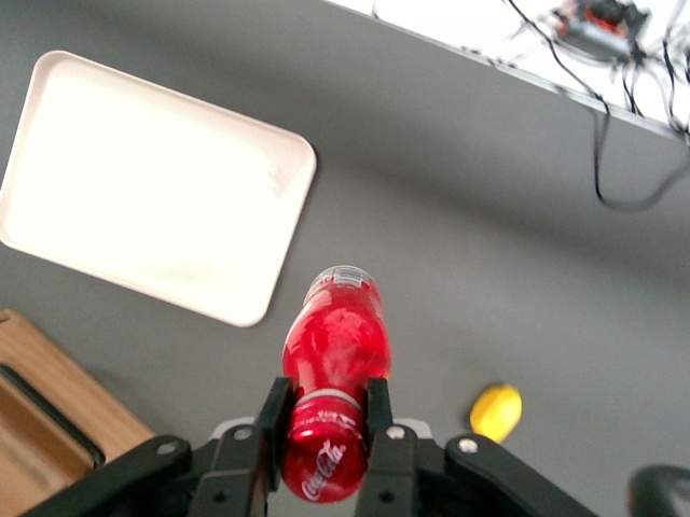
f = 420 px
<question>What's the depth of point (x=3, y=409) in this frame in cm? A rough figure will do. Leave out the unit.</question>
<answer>45</answer>
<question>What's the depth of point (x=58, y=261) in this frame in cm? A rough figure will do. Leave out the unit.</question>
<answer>56</answer>
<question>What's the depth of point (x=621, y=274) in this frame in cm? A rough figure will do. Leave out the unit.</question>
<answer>59</answer>
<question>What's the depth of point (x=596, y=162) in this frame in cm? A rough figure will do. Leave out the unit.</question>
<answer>57</answer>
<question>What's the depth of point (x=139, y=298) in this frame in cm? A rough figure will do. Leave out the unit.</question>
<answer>57</answer>
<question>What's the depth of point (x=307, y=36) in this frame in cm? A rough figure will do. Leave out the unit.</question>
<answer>54</answer>
